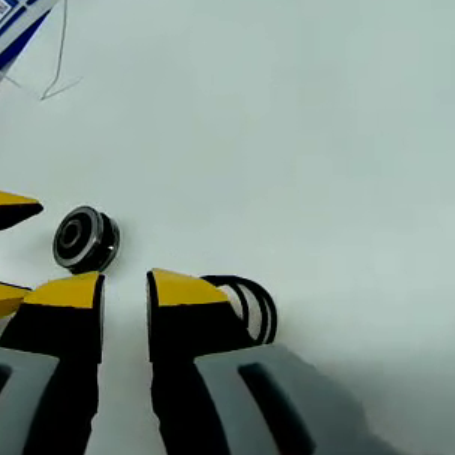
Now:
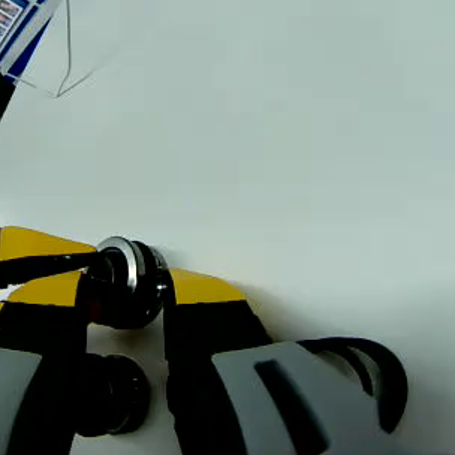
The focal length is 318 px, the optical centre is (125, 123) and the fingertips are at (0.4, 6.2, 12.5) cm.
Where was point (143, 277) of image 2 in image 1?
[99, 243]
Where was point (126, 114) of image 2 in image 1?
[102, 121]
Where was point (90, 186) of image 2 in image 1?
[65, 175]
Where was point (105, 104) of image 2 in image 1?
[86, 110]
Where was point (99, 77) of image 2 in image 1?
[85, 85]
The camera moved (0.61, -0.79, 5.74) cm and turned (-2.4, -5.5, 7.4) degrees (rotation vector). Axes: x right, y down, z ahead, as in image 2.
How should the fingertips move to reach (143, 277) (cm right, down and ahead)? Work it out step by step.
Match in image 1: (99, 243)
Lens distortion: too large to triangulate
Depth ~ 11.3 cm
Right of the camera ~ 0.7 cm
Down from the camera ~ 6.0 cm
Offset = (right, down, depth) - fingertips = (0.7, 6.0, 11.3) - (0.4, 6.2, 12.5) = (0.3, -0.2, -1.2) cm
Between the fingers? yes
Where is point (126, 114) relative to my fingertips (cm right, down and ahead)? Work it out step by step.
Match in image 1: (102, 121)
Lens distortion: small
Corrected for the turn = (102, 121) rotated by (2.4, 5.5, -7.4) degrees = (132, 109)
Parallax in x = 132 - 126 = 6 px, too small to triangulate
Depth ~ 22.9 cm
Right of the camera = (x - centre x) * depth / focal length = (126 - 125) * 22.9 / 318 = 0.1 cm
Down from the camera = (y - centre y) * depth / focal length = (114 - 123) * 22.9 / 318 = -0.6 cm
Offset = (right, down, depth) - fingertips = (0.1, -0.6, 22.9) - (0.4, 6.2, 12.5) = (-0.3, -6.8, 10.4) cm
Between the fingers? no
